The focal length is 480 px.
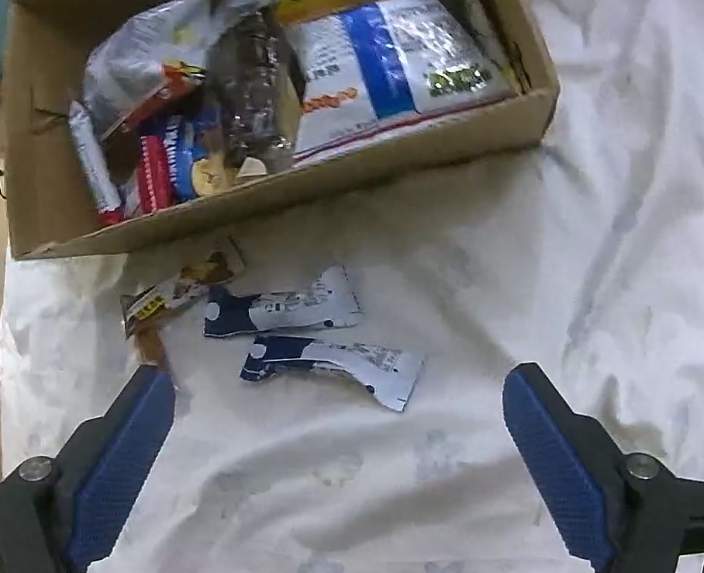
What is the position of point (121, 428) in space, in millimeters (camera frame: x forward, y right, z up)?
(85, -46, -29)

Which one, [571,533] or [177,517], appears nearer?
[571,533]

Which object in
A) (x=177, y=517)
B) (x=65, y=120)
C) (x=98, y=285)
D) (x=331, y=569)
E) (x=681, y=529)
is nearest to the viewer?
(x=681, y=529)

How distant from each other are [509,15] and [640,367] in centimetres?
15.2

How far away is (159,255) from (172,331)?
2.07 inches

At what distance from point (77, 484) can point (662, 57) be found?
268mm

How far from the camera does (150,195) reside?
232 millimetres

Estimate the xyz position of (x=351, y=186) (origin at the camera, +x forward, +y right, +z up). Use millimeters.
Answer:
(234, 0, 49)

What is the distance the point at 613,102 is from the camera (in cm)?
19.0

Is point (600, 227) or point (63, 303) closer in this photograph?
point (600, 227)

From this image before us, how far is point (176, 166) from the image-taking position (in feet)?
0.835

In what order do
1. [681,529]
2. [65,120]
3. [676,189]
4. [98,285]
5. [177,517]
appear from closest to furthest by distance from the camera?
[681,529], [676,189], [177,517], [65,120], [98,285]

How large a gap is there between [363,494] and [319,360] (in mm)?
67

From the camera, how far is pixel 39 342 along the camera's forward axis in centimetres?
32.5

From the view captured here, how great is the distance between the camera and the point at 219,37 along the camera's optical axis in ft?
0.847

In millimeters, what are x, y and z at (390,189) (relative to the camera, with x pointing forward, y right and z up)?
(237, 19, 48)

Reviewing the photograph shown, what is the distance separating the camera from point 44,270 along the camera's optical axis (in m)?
0.348

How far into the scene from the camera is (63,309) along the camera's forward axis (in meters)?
0.324

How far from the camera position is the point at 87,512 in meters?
0.066

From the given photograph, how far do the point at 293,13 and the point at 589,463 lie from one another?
0.243 m

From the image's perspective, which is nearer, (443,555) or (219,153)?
(443,555)

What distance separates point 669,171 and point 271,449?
0.231 meters

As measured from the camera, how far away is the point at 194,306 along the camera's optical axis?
0.897 feet
